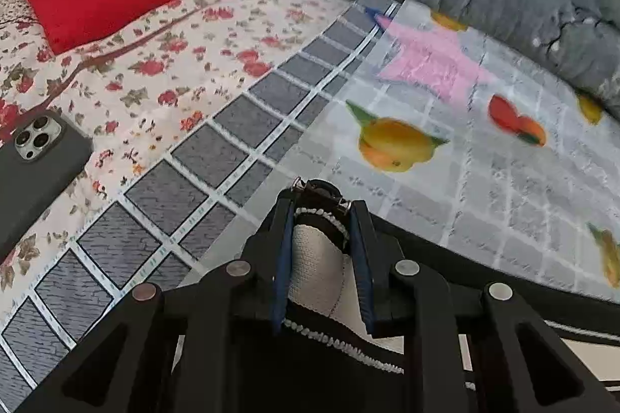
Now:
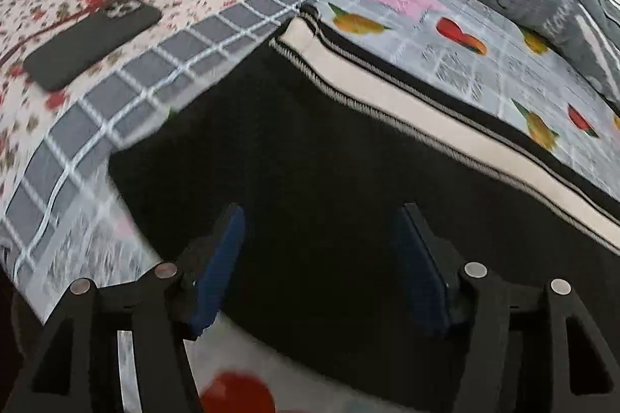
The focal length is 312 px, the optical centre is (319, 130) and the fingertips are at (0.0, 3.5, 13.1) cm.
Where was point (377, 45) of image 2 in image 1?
[432, 190]
